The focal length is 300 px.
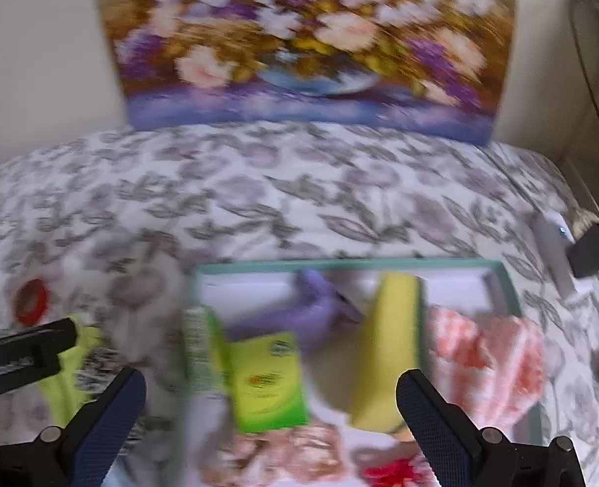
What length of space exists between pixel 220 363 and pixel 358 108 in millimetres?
385

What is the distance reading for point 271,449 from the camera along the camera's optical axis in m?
0.163

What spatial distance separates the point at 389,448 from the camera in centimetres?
18.6

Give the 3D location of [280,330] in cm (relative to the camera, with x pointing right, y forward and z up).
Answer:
(-1.4, 21.7, -6.4)

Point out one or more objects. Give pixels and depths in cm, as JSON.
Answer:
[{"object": "red scrunchie", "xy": [391, 474], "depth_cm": 15.9}, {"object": "pink-white knit", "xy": [490, 363], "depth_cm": 17.5}, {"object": "yellow sponge", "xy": [389, 353], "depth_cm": 15.8}, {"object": "flower painting", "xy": [303, 28], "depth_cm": 33.2}, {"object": "teal-rimmed white box", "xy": [342, 265], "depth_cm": 25.8}]

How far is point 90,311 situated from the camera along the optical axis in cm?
25.5

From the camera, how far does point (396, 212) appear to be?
32.6cm

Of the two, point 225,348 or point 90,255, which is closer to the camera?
point 225,348

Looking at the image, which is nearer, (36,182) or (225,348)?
(225,348)

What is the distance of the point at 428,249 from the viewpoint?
29.8 centimetres

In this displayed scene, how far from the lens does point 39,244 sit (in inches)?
12.32

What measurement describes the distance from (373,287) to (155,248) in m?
0.226

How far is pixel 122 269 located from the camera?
11.24 inches

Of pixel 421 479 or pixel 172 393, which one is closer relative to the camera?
pixel 421 479

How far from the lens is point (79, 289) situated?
0.888ft

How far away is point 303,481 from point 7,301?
41.2 cm

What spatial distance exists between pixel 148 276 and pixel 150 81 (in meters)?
0.322

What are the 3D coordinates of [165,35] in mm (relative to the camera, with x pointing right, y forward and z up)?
(-181, 335, 312)
